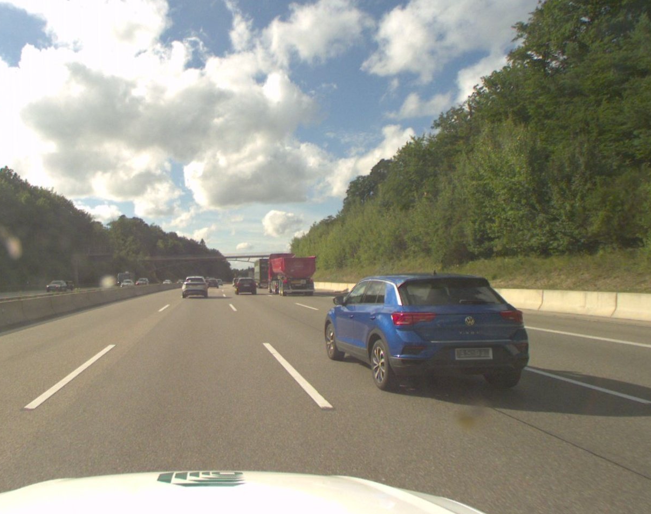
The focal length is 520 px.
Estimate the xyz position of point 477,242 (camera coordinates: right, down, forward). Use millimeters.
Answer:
(9284, -895, 38446)

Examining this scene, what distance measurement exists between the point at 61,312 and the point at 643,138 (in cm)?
3983

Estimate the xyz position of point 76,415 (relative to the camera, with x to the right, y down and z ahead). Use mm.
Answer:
(-2780, 1752, 5309)

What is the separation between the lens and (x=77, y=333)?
43.6 ft

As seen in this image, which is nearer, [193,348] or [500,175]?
[193,348]

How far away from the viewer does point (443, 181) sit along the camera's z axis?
55115mm

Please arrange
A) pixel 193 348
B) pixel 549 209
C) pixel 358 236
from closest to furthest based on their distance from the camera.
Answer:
1. pixel 193 348
2. pixel 549 209
3. pixel 358 236

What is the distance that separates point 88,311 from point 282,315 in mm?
9591

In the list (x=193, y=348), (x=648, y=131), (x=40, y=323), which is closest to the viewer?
(x=193, y=348)

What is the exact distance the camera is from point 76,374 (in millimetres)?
7526

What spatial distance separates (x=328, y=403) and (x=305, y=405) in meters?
0.33

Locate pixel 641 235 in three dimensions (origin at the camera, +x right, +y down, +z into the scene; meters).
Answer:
(12.51, -0.82, 26.01)

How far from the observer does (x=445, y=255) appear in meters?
42.8

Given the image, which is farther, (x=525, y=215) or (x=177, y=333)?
(x=525, y=215)

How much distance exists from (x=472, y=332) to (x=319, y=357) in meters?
4.70

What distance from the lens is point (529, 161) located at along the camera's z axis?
37.5 metres

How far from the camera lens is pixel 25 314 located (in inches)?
659

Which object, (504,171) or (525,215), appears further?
(504,171)

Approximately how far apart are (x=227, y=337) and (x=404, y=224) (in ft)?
153

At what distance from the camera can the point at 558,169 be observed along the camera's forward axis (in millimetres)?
31483

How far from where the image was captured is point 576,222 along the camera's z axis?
2949cm

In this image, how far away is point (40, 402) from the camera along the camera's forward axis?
5.74m

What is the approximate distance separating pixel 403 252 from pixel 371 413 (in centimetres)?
5116
